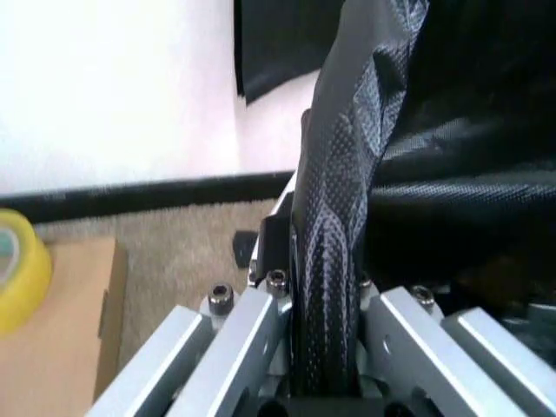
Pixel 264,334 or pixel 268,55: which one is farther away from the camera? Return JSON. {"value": "pixel 268,55"}
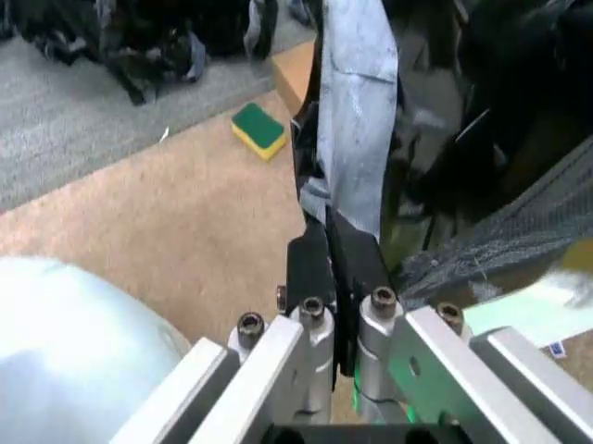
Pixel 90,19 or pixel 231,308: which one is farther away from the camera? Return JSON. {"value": "pixel 90,19"}
